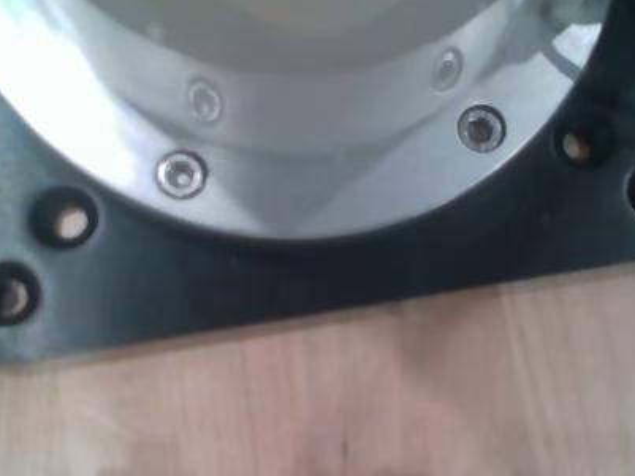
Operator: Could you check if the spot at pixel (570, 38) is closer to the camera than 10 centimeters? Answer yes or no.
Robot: no
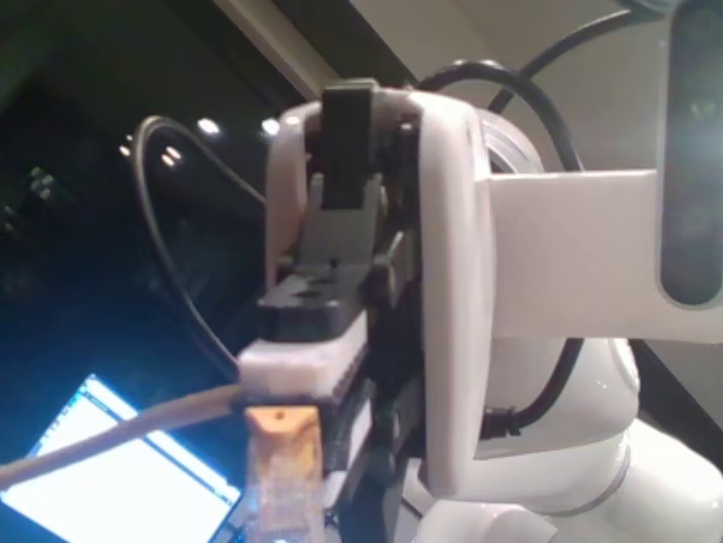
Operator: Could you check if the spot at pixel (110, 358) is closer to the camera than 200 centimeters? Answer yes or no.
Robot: no
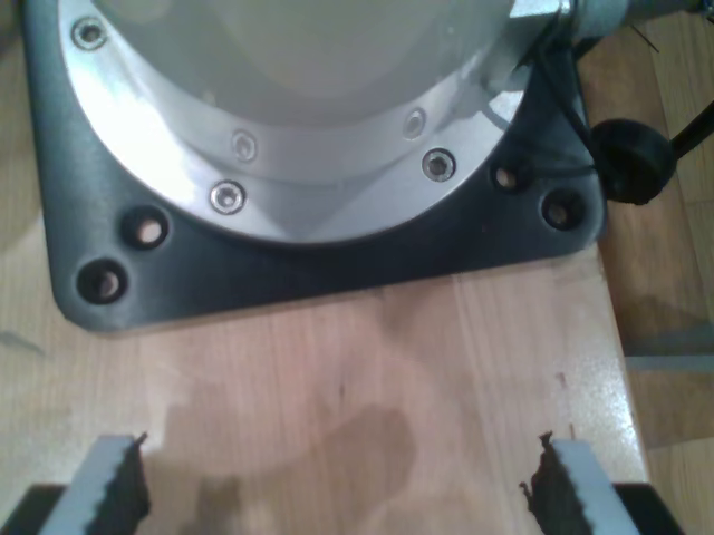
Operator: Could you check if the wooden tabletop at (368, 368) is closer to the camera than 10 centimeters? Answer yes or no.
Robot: no
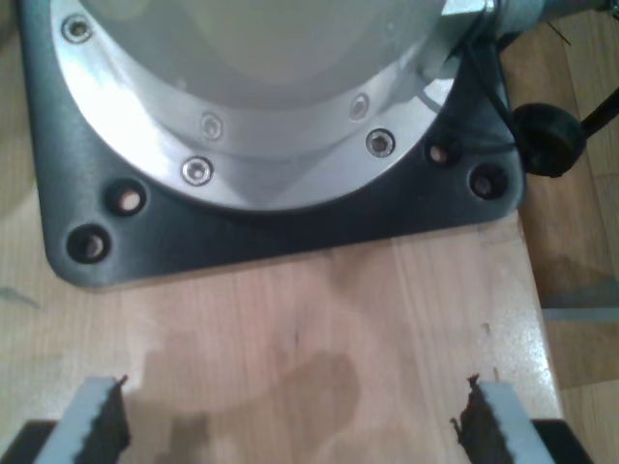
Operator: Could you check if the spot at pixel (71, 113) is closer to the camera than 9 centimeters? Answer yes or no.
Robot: no
